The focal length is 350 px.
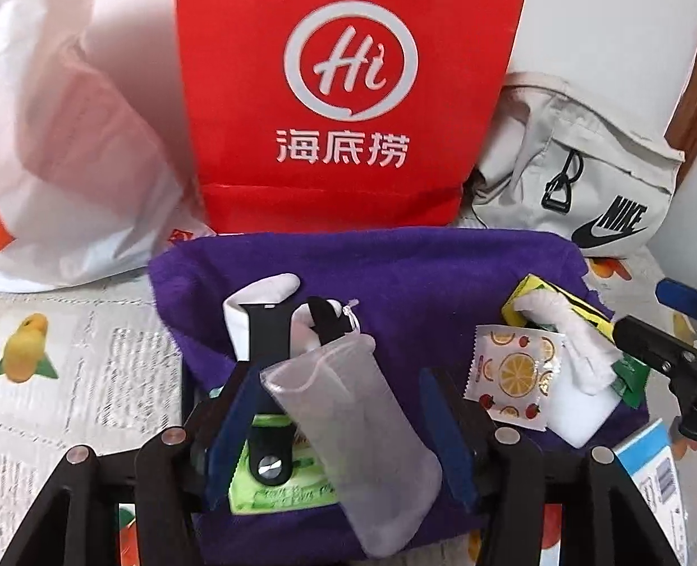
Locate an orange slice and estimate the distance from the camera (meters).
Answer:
(514, 374), 0.201 meters

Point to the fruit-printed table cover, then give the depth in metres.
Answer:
(65, 385), 0.180 metres

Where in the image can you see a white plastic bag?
(32, 127)

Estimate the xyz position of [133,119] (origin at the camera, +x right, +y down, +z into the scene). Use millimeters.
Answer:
(-154, -118, 192)

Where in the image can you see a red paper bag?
(346, 77)

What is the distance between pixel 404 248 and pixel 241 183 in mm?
141

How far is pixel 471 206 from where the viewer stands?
0.358 meters

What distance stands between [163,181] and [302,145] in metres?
0.116

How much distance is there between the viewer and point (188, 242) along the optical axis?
229 millimetres

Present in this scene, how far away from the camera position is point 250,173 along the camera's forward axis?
247mm

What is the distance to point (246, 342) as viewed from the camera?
0.180 m

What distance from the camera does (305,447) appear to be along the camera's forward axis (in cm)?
14.9

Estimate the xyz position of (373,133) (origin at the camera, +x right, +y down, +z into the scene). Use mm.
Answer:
(18, -107, 229)

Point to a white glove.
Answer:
(262, 295)

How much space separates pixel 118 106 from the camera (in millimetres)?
175

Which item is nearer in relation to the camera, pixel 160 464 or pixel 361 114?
pixel 160 464

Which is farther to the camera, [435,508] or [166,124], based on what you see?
[166,124]

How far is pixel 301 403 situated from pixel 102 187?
187 millimetres

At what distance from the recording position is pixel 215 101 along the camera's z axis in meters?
0.198

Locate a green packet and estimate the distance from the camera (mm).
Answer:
(284,486), 141 mm

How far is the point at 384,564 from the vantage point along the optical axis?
0.150 meters

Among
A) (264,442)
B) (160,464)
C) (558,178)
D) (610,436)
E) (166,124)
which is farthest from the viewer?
(558,178)

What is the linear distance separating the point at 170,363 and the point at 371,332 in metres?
0.144
